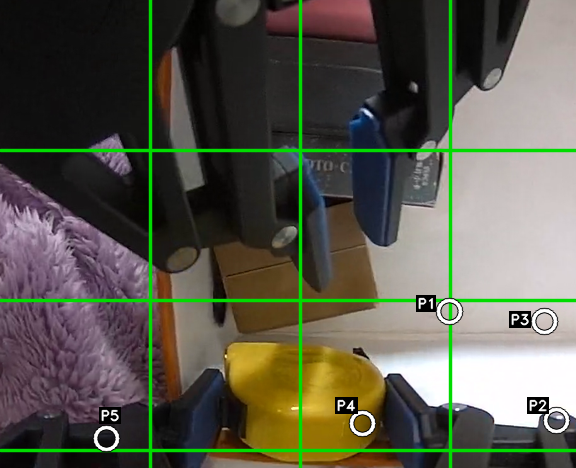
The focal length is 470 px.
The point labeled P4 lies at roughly 11.1 cm from the camera.
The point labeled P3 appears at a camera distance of 24.4 cm.
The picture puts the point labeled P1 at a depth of 24.9 cm.
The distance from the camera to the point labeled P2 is 7.7 cm.
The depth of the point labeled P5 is 8.3 cm.
